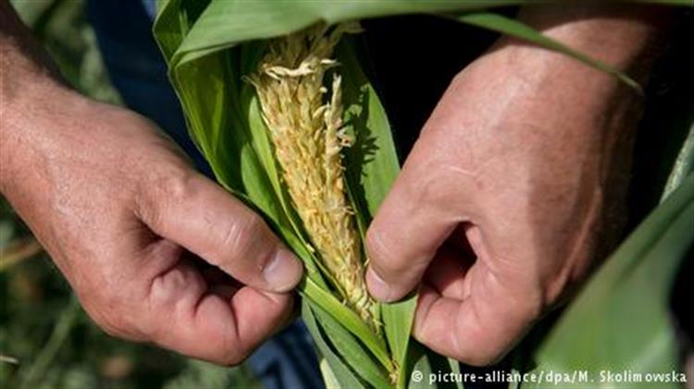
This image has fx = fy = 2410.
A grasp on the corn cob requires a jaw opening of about 27 millimetres.
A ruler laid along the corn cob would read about 115 millimetres.
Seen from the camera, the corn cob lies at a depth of 905 millimetres.
